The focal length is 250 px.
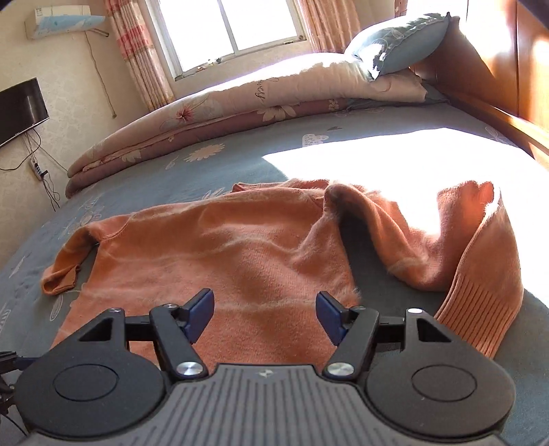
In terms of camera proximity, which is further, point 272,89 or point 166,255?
point 272,89

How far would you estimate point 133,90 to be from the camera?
2233 mm

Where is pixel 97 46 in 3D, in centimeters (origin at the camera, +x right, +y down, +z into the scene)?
(-183.4, -207.1, 173.8)

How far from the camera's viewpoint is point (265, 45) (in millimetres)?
1947

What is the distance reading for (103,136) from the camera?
2076 mm

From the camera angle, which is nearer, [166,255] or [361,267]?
[361,267]

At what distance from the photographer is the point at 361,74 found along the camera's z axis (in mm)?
693

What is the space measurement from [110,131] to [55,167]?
81.2 cm

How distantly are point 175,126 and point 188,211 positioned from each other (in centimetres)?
74.0

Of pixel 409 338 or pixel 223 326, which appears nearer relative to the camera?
pixel 409 338

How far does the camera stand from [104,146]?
1109 mm

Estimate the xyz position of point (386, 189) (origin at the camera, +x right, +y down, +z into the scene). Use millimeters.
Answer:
(188, -72, 363)

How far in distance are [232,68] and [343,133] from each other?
81.86 inches

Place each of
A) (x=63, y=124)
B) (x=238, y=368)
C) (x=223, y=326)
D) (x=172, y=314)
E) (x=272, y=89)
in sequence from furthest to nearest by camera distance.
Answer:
(x=63, y=124), (x=272, y=89), (x=223, y=326), (x=172, y=314), (x=238, y=368)

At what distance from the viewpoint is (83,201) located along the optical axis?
3.140 feet

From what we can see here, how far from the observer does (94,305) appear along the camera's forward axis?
336 millimetres

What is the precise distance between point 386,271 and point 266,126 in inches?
31.64

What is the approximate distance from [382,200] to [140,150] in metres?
1.117

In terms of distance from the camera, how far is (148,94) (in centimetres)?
221.4

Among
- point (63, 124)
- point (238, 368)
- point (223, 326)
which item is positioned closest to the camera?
point (238, 368)

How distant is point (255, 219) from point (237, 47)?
2.505m

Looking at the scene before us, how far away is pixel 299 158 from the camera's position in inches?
21.18

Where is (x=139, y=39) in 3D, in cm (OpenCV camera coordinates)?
(-128.9, -200.6, 180.2)
